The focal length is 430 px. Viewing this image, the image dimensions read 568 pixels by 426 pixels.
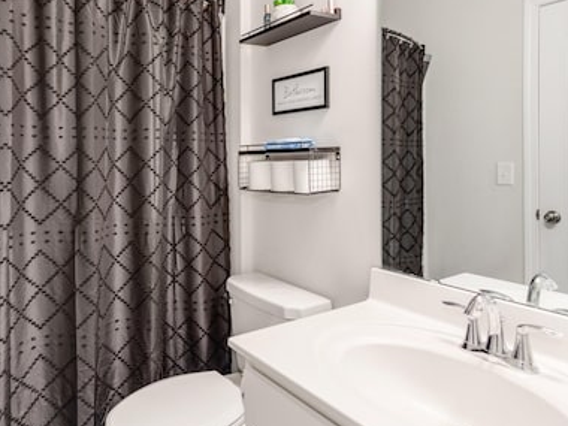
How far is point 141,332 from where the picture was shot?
64.1 inches

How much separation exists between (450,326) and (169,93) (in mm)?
1229

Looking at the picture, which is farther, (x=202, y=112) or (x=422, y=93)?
(x=202, y=112)

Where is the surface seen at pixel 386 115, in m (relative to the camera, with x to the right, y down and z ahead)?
(0.29, -0.29, 1.30)

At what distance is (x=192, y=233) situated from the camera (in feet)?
5.63

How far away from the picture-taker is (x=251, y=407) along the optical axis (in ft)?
3.25

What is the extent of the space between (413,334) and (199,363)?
1.01 metres

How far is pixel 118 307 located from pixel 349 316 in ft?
2.79

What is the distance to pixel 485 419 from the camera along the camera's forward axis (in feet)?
3.13

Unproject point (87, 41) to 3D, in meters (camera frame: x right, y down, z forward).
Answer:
(-0.69, -0.60, 1.36)

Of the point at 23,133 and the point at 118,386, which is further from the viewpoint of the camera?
the point at 118,386

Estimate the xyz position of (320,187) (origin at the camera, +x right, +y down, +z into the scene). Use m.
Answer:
(0.11, -0.09, 1.41)

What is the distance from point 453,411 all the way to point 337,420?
1.12ft

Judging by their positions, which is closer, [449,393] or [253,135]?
[449,393]

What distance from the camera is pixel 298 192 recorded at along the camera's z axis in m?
1.41

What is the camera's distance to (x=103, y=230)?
1.46 m

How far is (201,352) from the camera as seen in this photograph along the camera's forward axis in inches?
70.8

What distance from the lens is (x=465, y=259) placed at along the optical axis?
1.20 m

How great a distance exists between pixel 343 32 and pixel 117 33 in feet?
2.66

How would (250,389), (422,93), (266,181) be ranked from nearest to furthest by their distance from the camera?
(250,389) < (422,93) < (266,181)

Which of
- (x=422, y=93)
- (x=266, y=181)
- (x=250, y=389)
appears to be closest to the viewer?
(x=250, y=389)

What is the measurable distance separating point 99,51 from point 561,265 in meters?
1.47

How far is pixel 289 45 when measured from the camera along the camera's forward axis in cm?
156
